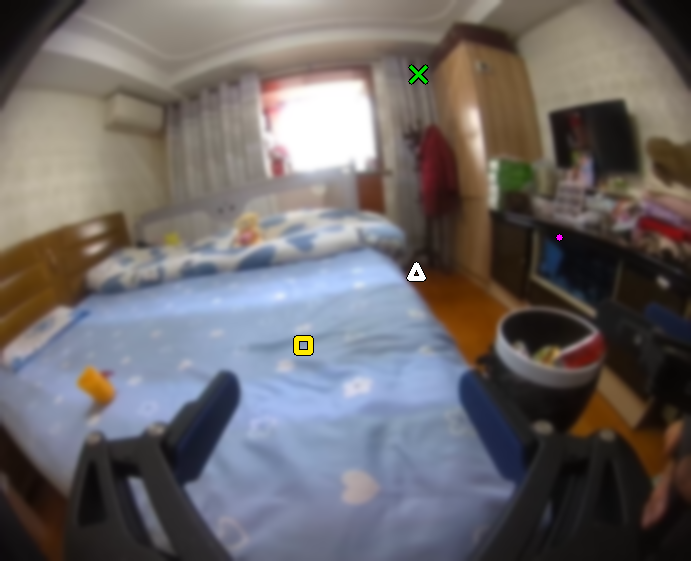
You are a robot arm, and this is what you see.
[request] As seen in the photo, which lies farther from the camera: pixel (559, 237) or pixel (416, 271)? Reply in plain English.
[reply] Probably pixel (416, 271).
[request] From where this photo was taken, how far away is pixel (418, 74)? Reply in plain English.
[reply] Its depth is about 1747 mm.
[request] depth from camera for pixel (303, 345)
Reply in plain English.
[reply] Estimated at 462 mm.
